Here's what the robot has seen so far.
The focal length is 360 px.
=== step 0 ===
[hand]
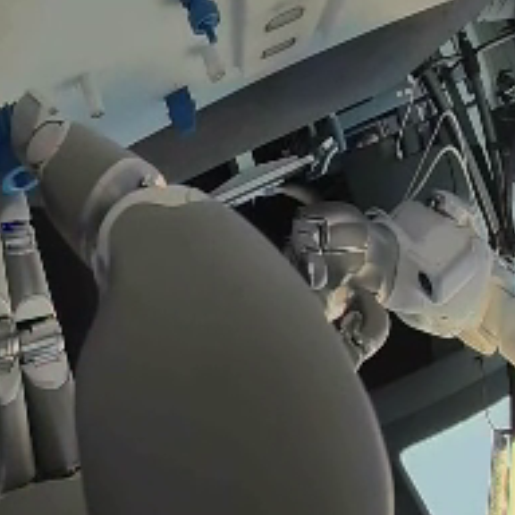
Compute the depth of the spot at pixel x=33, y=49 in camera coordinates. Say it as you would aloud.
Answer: twelve centimetres
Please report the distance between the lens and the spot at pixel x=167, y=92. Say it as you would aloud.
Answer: twenty-four centimetres
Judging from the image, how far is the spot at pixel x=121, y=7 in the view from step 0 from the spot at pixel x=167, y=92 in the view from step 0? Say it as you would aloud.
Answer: eleven centimetres
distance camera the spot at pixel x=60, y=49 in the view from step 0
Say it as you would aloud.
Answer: thirteen centimetres
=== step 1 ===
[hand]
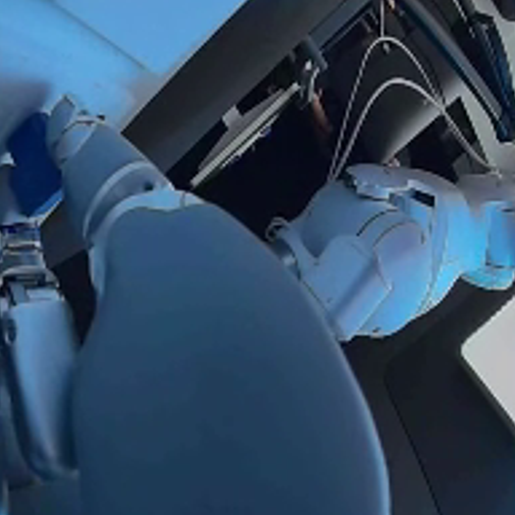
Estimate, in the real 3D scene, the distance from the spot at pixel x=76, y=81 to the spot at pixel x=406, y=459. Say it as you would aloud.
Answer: two hundred twenty-nine centimetres
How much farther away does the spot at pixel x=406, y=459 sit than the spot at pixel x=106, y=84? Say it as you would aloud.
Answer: one hundred eighty-three centimetres
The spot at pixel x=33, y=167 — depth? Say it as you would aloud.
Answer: eleven centimetres
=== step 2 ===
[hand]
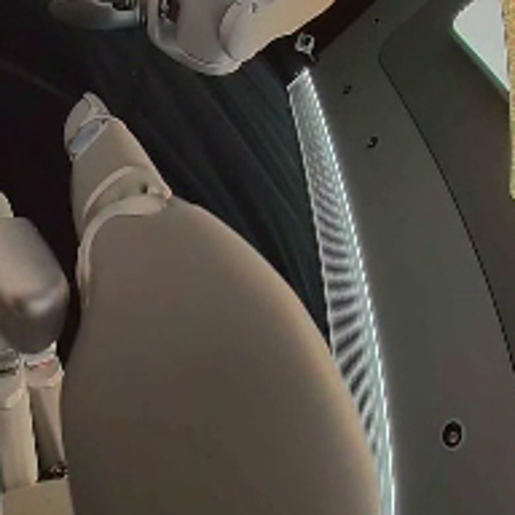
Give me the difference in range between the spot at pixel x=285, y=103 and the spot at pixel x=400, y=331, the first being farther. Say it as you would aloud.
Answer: one hundred thirty-four centimetres
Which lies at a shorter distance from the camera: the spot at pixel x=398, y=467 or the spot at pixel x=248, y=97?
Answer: the spot at pixel x=398, y=467
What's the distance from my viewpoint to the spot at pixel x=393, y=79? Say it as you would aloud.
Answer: two hundred forty centimetres
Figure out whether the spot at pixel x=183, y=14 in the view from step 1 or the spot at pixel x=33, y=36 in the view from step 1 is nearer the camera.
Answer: the spot at pixel x=33, y=36 in the view from step 1
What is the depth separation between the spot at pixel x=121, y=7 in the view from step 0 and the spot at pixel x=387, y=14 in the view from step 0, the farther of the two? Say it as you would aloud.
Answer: fifteen centimetres
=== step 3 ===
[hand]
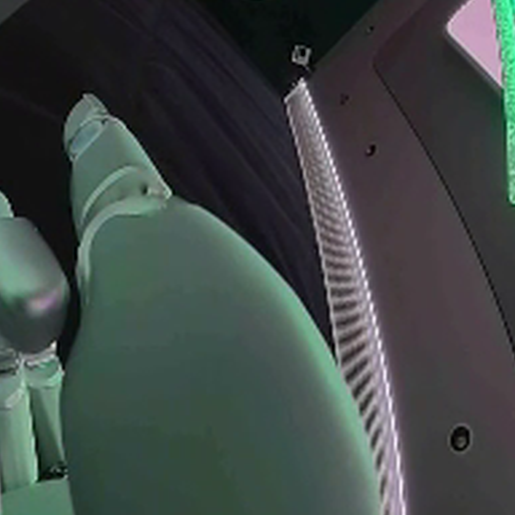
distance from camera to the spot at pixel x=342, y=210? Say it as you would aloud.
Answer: two hundred twenty-six centimetres
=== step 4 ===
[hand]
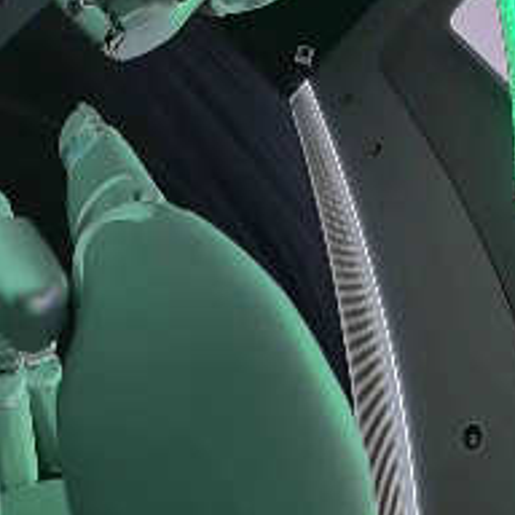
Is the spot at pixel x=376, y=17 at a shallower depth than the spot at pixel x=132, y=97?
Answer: no
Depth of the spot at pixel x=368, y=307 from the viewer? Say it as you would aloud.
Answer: one hundred eighty-five centimetres
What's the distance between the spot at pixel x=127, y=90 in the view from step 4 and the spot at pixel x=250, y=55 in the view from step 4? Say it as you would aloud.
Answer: two hundred twenty-six centimetres
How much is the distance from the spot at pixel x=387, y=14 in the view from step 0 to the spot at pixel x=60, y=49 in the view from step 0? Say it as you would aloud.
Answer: twenty-six centimetres
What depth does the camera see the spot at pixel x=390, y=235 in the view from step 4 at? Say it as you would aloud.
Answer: one hundred ninety-eight centimetres
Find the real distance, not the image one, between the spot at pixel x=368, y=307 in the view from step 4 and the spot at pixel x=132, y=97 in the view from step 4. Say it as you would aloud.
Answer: one hundred thirty-five centimetres
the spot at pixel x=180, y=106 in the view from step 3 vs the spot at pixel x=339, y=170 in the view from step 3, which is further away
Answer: the spot at pixel x=339, y=170 in the view from step 3
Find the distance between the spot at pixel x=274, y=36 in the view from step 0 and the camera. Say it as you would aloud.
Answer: twenty-two centimetres
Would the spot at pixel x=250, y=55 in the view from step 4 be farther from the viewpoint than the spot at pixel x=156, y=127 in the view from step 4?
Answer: yes
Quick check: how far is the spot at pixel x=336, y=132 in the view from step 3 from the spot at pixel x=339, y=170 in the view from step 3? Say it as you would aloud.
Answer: thirty-one centimetres
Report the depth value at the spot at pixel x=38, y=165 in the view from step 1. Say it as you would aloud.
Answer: eleven centimetres
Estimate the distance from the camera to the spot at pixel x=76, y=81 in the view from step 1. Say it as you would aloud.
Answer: twelve centimetres
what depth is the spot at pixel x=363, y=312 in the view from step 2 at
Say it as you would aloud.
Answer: one hundred eighty centimetres
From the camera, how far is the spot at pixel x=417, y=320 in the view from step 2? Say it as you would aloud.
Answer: one hundred sixty-three centimetres
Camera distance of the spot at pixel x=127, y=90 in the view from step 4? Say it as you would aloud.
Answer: one hundred fourteen centimetres
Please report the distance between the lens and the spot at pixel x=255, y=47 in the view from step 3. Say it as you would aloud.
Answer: three hundred thirteen centimetres
